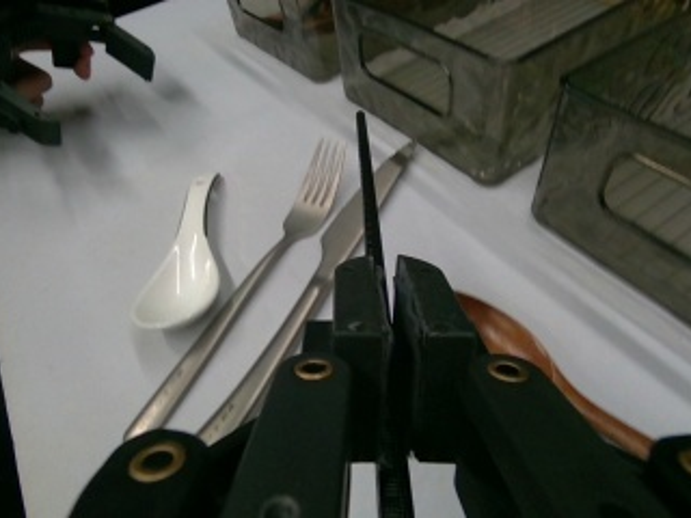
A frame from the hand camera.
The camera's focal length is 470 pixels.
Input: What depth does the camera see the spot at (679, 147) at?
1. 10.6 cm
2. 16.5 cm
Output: 2
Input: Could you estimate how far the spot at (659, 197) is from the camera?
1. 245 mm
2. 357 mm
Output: 1
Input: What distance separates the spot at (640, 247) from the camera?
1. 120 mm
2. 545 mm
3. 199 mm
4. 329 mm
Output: 3
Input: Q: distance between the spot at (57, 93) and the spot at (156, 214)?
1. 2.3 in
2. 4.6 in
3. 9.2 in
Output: 3
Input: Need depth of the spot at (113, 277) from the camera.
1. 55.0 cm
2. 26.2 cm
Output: 2
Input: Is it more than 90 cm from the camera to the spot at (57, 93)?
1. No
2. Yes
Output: 1
